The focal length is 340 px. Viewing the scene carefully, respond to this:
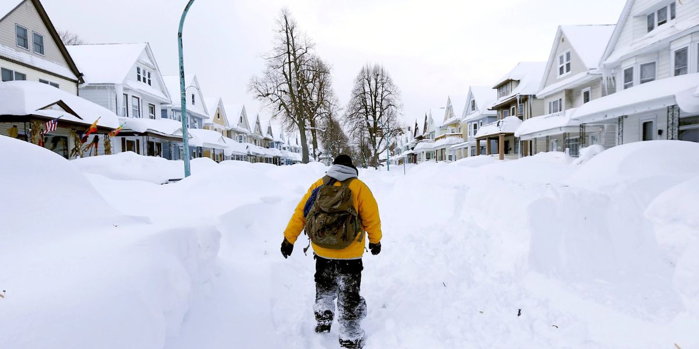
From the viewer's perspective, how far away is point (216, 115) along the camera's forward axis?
41.5m

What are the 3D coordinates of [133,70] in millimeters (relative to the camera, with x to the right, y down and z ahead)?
(-15092, -7312, 23625)

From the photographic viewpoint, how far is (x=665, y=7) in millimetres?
15203

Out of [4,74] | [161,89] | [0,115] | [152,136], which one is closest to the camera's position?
[0,115]

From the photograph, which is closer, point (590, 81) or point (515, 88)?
point (590, 81)

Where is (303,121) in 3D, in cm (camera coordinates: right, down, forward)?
(-401, -461, 2925)

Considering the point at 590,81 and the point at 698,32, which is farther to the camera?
the point at 590,81

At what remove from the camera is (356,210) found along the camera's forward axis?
332cm

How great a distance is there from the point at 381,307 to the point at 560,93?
25.0 meters

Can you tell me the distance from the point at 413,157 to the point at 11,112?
7107 centimetres

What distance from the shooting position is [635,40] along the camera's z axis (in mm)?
16125

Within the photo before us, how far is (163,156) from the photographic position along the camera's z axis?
28.7 m

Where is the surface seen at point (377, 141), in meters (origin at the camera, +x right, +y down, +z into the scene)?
(4.38, -5.21, 53.47)

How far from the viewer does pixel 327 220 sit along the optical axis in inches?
124

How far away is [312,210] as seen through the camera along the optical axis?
3.28 meters

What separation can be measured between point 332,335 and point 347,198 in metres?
1.44

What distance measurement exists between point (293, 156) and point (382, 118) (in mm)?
27725

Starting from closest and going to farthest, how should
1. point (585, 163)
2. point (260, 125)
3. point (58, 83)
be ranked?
point (585, 163) < point (58, 83) < point (260, 125)

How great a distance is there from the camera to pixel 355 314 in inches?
128

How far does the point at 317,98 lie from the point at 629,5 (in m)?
23.4

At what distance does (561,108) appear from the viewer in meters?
23.0

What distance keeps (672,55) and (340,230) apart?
18230 mm

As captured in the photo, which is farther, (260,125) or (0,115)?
(260,125)
